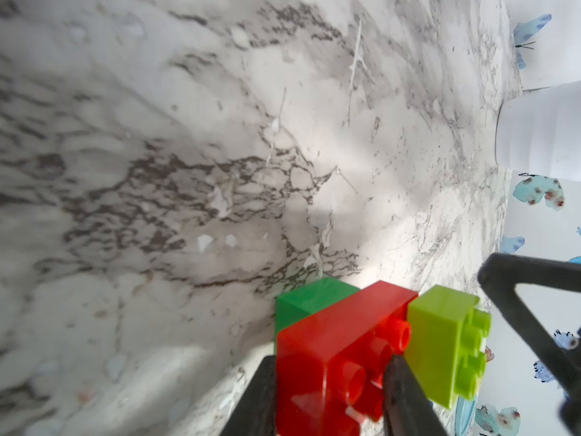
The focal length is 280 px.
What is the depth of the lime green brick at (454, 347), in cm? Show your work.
True size ≈ 2.3 cm
Opposite edges: (410, 342), (482, 351)
Apparent size = √((482 − 410)² + (351 − 342)²) = 73 px
Depth = focal length × true size / apparent size = 280 × 2.3 / 73 = 8.8 cm
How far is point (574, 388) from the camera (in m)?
0.109
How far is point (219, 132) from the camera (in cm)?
8.6
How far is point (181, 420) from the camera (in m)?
0.087
